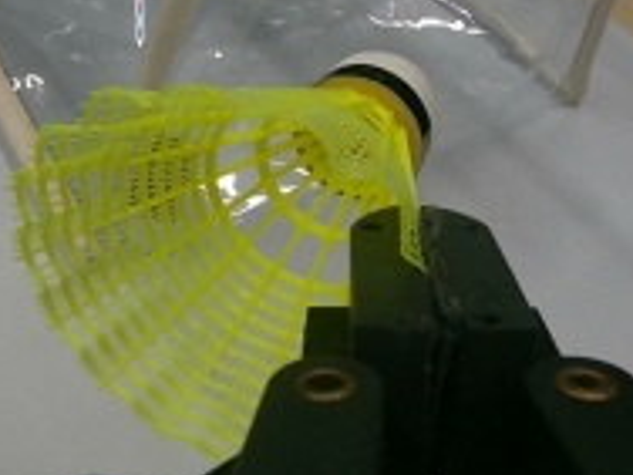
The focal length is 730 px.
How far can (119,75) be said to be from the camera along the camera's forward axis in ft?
1.074

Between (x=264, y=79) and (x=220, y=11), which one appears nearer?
(x=264, y=79)

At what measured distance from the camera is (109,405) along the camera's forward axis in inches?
9.06

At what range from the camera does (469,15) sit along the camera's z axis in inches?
15.31

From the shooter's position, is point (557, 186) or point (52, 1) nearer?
point (557, 186)

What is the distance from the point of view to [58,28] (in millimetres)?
341

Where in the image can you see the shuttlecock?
(213,240)

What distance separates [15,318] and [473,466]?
209 millimetres

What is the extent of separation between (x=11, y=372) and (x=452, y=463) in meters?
0.196

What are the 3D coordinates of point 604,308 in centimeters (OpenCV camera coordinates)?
(11.0, 2.7, 27.4)

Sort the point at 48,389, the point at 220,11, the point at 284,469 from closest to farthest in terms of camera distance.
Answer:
the point at 284,469 < the point at 48,389 < the point at 220,11

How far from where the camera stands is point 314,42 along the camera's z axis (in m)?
0.363

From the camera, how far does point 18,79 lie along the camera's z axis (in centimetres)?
31.7

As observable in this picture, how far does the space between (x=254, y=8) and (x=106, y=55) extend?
0.082 m

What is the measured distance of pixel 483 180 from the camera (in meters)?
0.312

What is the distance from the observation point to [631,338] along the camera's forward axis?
26.6cm

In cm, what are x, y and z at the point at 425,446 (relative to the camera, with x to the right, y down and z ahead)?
(1.1, 2.1, 7.3)
